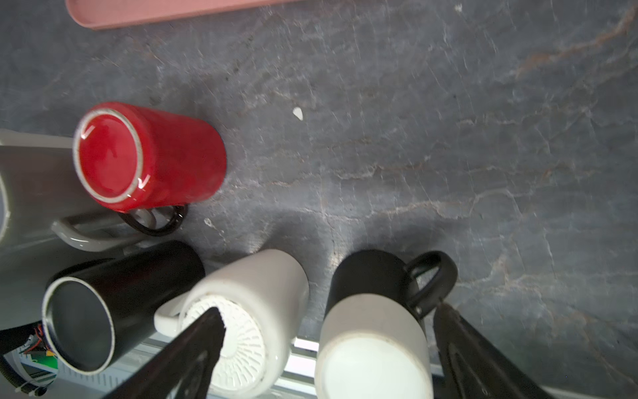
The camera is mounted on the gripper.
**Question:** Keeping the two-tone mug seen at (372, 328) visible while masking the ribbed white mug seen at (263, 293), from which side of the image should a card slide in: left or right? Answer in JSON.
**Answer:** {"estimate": "left"}

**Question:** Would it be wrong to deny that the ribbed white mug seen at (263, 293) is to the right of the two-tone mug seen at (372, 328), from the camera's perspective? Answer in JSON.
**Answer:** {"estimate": "no"}

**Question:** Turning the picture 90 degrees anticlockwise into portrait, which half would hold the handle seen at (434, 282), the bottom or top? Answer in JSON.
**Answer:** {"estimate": "top"}

